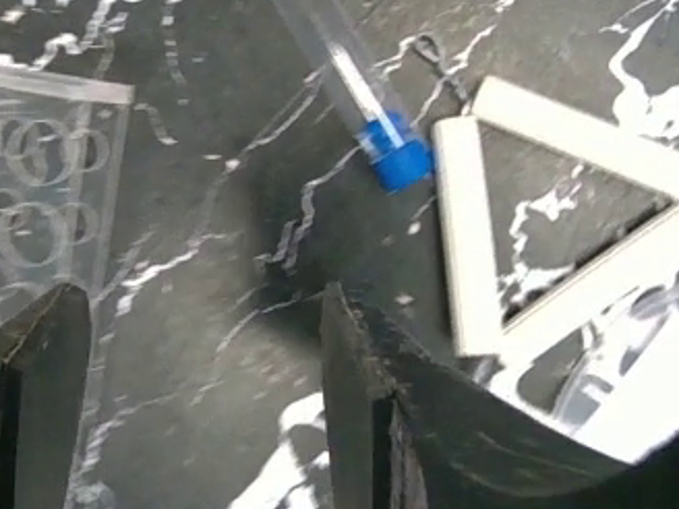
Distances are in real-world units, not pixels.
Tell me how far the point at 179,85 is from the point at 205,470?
0.329ft

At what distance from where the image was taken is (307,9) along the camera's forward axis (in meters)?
0.217

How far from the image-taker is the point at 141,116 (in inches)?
8.83

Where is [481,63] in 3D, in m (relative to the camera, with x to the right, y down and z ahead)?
(0.033, -0.046, 0.216)

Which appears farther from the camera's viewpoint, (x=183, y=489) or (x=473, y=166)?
(x=183, y=489)

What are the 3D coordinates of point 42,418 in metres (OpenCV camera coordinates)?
(-0.038, 0.021, 0.112)

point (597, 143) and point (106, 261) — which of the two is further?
point (106, 261)

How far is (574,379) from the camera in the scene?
225 mm

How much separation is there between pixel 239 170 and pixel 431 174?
0.048 m

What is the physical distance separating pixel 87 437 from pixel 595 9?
0.548 feet

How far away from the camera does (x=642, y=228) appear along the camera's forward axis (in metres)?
0.215

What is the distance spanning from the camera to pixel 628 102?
0.706 feet

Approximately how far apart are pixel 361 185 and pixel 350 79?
0.085 feet

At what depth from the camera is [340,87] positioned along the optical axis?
0.719 feet

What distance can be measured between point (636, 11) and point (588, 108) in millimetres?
25

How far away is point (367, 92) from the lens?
21.8cm

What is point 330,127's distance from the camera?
221mm

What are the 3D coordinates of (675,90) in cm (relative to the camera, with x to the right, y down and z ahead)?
(7.7, -3.8, 21.4)

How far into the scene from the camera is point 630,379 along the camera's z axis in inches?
8.76

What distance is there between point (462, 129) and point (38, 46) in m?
0.110
